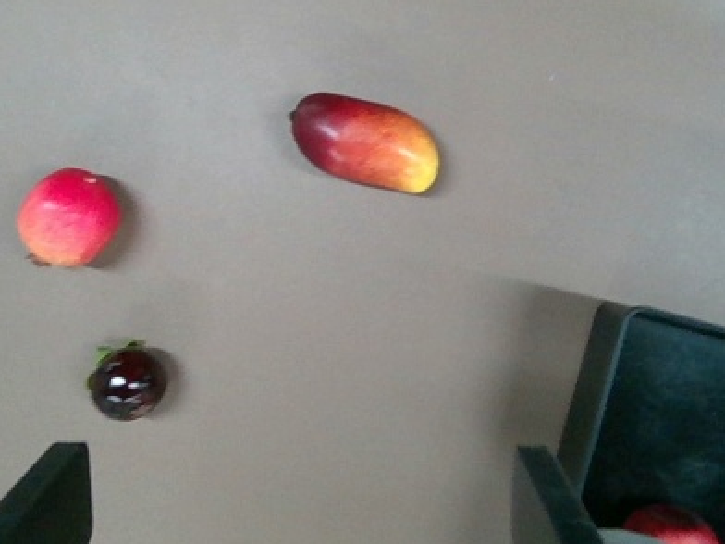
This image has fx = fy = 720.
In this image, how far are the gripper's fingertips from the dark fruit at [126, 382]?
17.7 inches away.

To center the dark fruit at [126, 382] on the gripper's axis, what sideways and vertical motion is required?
Go 6.6 inches left and 4.4 inches down.

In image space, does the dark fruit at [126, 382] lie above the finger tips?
Yes.

